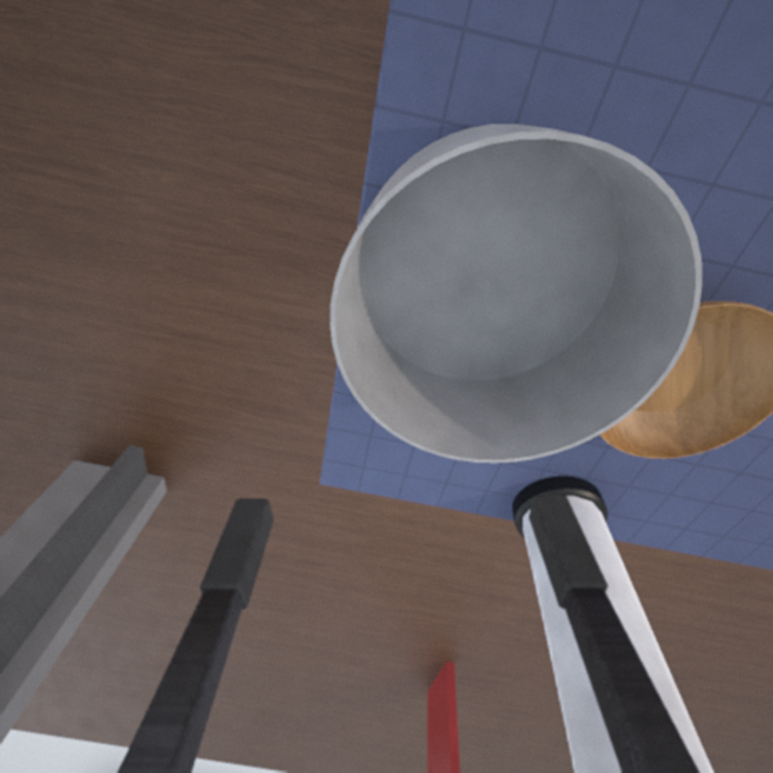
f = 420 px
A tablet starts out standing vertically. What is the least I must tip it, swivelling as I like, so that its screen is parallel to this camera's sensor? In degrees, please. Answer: 55 deg
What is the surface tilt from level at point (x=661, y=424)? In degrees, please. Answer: 36 deg
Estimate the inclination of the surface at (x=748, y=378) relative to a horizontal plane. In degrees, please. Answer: 39 deg
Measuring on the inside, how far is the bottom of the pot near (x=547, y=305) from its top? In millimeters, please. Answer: 92 mm
